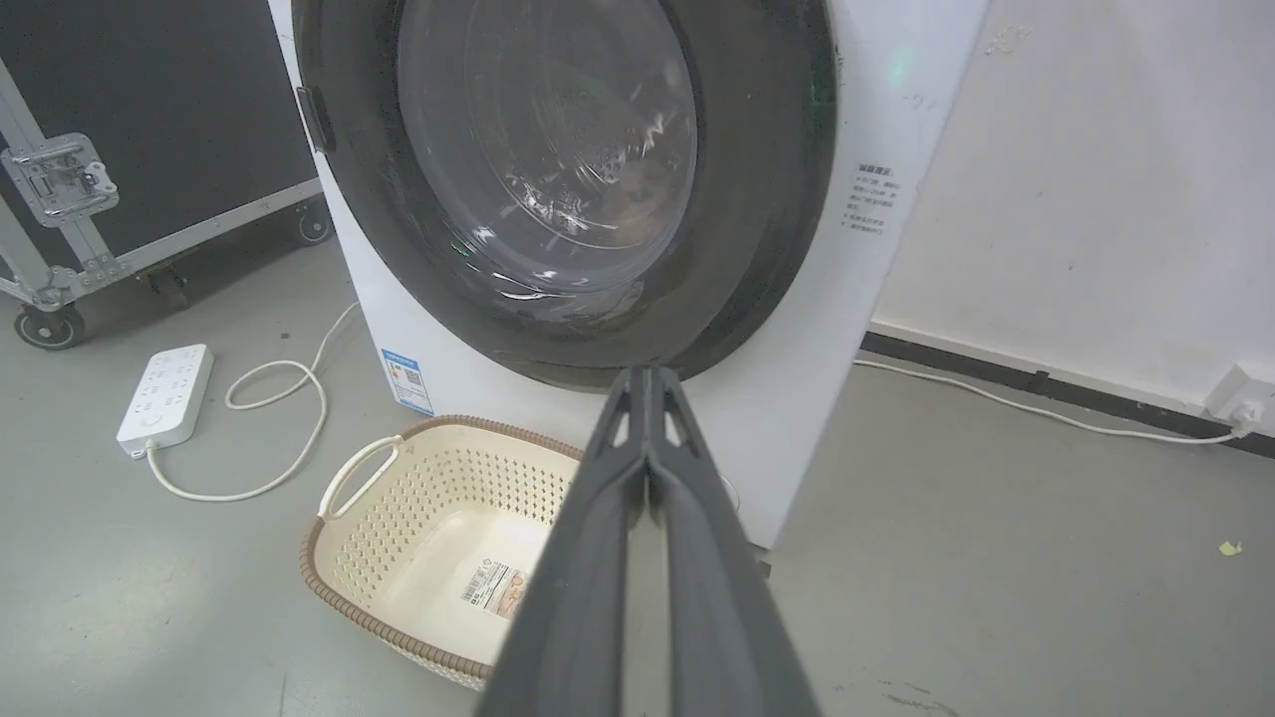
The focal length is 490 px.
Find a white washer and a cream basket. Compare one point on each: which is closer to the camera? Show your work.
White washer: at (622, 177), depth ≈ 45.0 cm
Cream basket: at (418, 556), depth ≈ 61.0 cm
Compare the depths: 45.0 < 61.0
Answer: white washer
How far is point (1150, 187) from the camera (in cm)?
67.1
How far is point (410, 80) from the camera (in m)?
0.459
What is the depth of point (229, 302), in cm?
106.6
